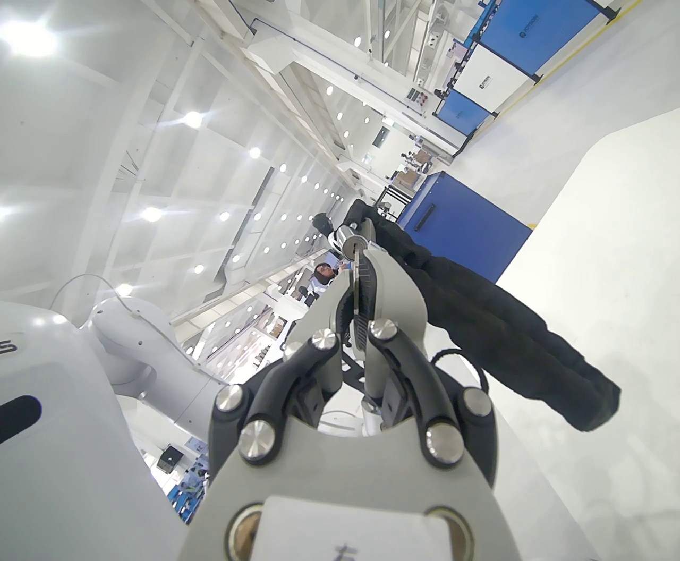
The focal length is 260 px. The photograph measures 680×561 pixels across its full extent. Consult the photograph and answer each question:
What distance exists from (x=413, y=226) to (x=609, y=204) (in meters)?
0.81

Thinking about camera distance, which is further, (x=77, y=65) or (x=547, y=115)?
(x=547, y=115)

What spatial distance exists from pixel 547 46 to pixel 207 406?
15.747 feet

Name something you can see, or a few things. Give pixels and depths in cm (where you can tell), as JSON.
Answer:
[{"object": "key", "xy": [356, 283], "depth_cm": 11.6}, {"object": "round keyhole", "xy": [351, 245]}]

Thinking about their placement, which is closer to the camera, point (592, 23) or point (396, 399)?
point (396, 399)

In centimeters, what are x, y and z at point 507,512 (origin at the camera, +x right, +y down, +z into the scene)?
(20.4, 29.4, 28.2)

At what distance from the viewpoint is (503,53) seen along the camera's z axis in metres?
3.36

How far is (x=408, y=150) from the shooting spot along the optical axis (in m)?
5.83

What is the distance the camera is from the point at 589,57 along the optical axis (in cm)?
221.0

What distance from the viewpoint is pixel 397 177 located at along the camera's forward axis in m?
5.91

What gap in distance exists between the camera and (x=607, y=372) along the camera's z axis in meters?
0.28

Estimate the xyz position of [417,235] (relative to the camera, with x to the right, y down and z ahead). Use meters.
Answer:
(0.375, -0.167, 1.212)

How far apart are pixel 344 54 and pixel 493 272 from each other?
421.9cm

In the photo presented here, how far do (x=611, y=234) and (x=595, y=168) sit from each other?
0.718 ft

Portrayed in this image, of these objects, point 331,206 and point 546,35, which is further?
point 331,206

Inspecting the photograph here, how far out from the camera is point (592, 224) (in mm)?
434

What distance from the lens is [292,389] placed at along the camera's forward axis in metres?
0.07

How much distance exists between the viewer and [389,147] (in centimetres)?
591.8
